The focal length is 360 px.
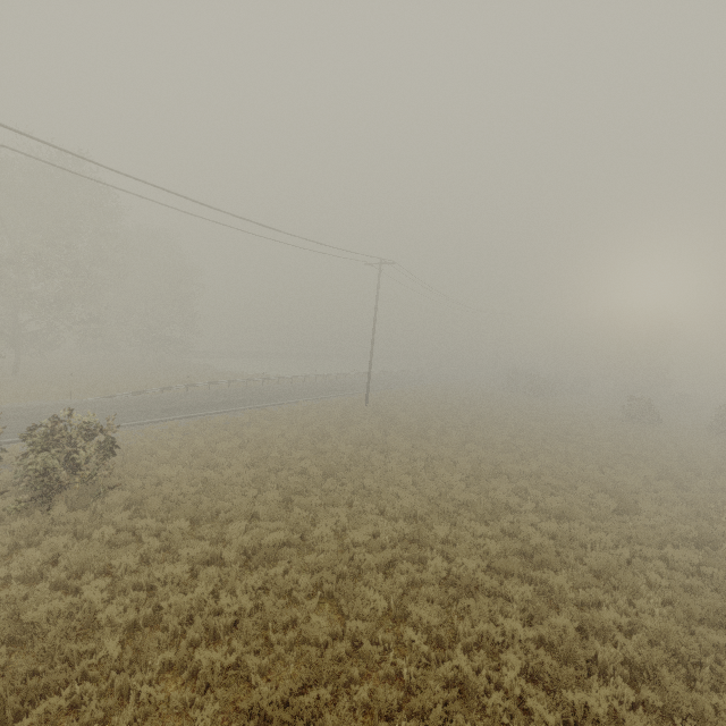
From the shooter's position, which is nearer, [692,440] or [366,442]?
[366,442]

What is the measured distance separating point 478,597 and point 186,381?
99.5 ft

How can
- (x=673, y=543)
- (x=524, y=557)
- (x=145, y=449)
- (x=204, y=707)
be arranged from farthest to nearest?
(x=145, y=449) > (x=673, y=543) > (x=524, y=557) > (x=204, y=707)

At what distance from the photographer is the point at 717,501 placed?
15.4 metres

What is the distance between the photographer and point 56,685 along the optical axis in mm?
5605

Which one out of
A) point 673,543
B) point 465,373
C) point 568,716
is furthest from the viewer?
point 465,373

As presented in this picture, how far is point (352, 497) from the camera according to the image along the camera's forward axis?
13000mm

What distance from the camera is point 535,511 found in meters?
13.7

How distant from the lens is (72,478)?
12203mm

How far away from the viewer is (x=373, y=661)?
21.5ft

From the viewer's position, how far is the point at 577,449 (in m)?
22.0

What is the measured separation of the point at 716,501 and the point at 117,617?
71.0 feet

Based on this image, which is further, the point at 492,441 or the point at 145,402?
the point at 145,402

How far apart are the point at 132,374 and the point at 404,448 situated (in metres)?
30.7

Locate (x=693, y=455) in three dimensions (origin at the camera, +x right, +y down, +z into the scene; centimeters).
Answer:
(2033, 568, 2231)

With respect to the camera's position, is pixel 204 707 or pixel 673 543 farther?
pixel 673 543

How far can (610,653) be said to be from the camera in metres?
7.04

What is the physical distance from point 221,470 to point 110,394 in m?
18.3

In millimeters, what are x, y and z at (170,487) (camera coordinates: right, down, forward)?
(-6650, 4296, 12555)
